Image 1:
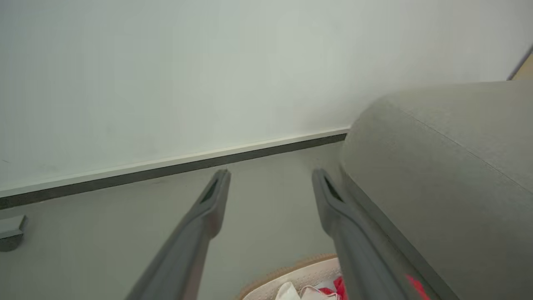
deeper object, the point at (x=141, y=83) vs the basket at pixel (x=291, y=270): the point at (x=141, y=83)
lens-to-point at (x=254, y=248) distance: 51.1 cm
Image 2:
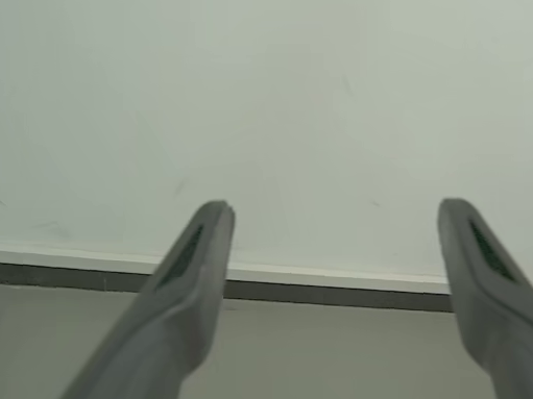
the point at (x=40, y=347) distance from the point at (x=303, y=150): 43.8 cm
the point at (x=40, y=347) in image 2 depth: 71.4 cm
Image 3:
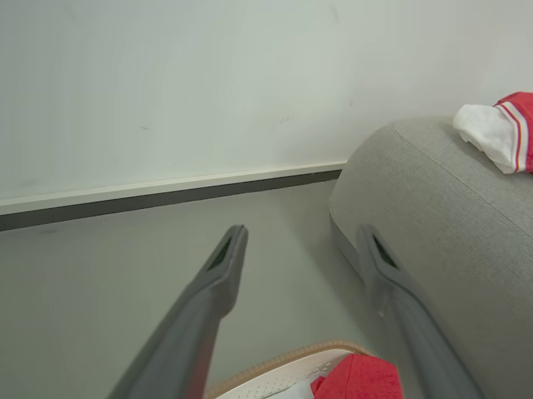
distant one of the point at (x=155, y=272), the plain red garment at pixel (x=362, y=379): the point at (x=155, y=272)
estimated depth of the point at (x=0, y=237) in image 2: 76.6 cm
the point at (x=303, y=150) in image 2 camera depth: 68.1 cm
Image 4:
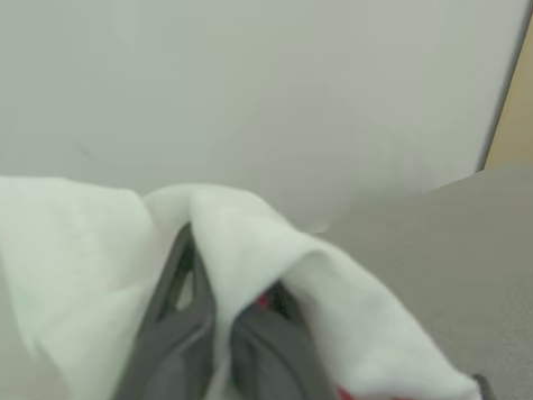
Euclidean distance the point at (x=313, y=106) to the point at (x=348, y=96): 10.4 cm
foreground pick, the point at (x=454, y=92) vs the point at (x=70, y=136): the point at (x=70, y=136)
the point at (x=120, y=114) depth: 71.7 cm
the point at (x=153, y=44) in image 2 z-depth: 61.3 cm
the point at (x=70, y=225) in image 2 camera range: 75.3 cm
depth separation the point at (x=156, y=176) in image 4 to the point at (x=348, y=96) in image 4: 28.9 cm
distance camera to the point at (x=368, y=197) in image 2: 71.9 cm
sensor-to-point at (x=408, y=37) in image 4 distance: 117.0 cm
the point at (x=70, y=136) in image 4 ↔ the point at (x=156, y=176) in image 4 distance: 15.6 cm
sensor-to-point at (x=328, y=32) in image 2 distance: 59.6 cm
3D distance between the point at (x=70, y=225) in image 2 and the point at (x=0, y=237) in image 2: 10.4 cm
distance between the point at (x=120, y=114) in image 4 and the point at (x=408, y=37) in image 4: 70.5 cm
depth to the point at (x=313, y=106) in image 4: 101.4 cm
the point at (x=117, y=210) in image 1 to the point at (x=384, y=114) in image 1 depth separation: 8.0 cm
